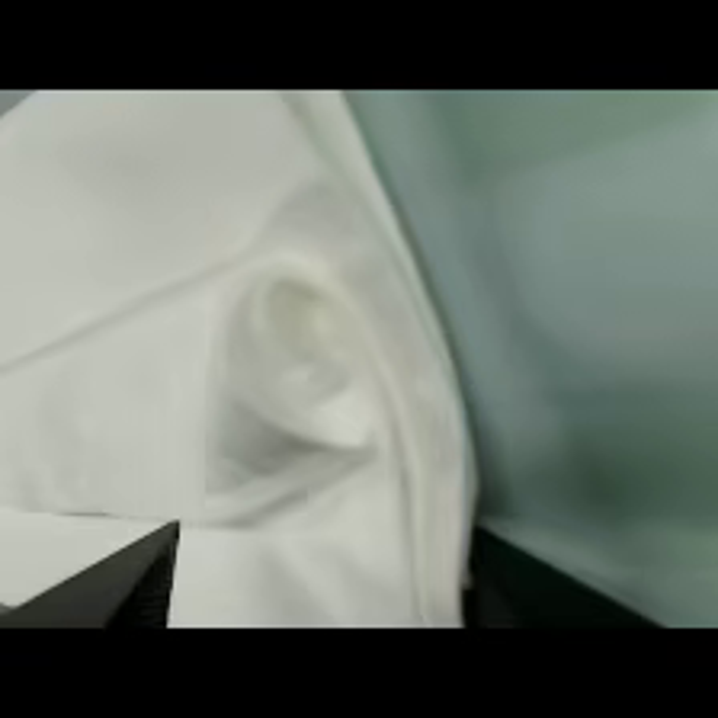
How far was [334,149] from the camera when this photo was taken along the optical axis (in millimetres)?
150

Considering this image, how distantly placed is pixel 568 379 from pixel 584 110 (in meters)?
0.05

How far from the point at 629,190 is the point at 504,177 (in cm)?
2.1

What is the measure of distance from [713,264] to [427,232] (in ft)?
0.17

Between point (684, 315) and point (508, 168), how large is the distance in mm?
39

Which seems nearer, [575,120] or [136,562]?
[575,120]

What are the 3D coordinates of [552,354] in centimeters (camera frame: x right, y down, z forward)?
(4.7, -0.9, 14.4)

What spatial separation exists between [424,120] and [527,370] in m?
0.05

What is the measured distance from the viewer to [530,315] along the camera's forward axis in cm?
14.2

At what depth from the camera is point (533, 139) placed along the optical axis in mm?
124

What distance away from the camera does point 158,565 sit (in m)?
0.17

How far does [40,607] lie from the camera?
13.9cm

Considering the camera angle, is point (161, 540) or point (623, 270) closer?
point (623, 270)

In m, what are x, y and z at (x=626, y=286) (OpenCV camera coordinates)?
(0.055, -0.020, 0.128)

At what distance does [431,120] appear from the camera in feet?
0.44

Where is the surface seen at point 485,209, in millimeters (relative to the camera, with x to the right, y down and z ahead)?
(32, -35, 136)

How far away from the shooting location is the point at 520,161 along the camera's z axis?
0.13 m

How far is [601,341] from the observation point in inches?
5.38

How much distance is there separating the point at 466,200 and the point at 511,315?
0.02m

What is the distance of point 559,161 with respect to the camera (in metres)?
0.12
